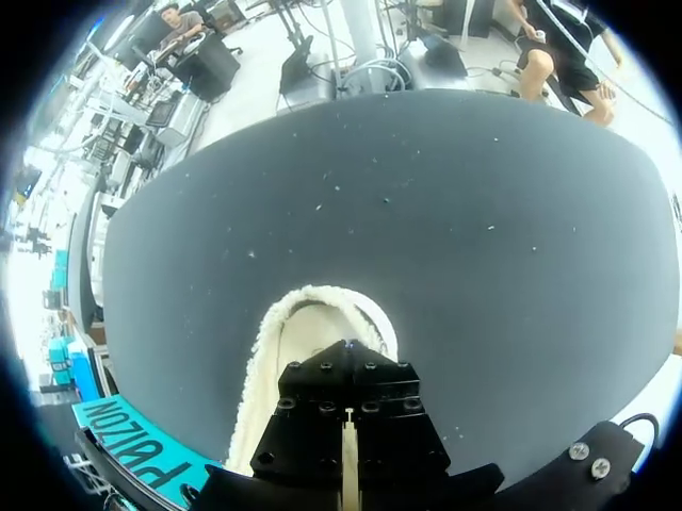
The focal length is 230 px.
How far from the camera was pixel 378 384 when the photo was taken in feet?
0.24

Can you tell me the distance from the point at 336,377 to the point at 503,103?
9.80 inches

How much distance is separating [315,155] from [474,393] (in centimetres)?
21.2

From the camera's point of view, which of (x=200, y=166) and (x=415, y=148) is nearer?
(x=415, y=148)

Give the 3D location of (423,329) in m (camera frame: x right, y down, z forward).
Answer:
(0.048, 0.042, 0.132)

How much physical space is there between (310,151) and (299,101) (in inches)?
30.28

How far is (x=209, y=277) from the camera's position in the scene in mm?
173

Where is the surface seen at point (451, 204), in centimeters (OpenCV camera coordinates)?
(6.9, -3.8, 13.6)

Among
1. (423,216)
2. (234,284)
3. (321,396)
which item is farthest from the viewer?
(234,284)

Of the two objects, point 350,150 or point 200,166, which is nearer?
point 350,150

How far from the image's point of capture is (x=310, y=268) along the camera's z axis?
5.98 inches

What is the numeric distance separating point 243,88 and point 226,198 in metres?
1.83

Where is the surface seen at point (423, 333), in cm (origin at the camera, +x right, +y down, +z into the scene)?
(4.8, 4.5, 13.1)

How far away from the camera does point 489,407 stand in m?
0.11

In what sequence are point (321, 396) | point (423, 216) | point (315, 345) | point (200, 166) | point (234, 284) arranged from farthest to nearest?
1. point (200, 166)
2. point (234, 284)
3. point (423, 216)
4. point (315, 345)
5. point (321, 396)

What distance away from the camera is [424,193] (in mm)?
141

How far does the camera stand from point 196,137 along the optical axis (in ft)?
4.10

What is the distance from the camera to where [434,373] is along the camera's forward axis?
0.415ft

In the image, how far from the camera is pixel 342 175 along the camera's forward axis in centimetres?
15.5

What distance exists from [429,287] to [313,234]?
0.279ft

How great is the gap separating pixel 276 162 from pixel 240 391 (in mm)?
198

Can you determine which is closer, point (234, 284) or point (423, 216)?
point (423, 216)

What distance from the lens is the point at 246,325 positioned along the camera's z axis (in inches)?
6.25
